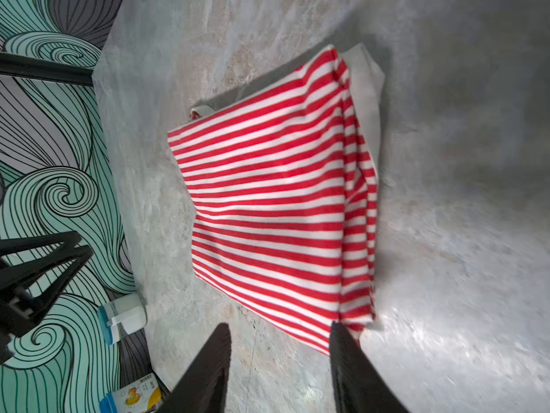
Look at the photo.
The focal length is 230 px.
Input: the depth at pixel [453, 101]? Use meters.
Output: Approximately 0.109 meters.
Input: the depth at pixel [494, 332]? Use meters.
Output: Approximately 0.114 meters.
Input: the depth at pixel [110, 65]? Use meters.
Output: Approximately 0.444 meters.
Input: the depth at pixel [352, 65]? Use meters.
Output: Approximately 0.128 meters.
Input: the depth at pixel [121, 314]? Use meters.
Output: Approximately 0.530 meters.
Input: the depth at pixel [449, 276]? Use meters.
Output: Approximately 0.123 meters.
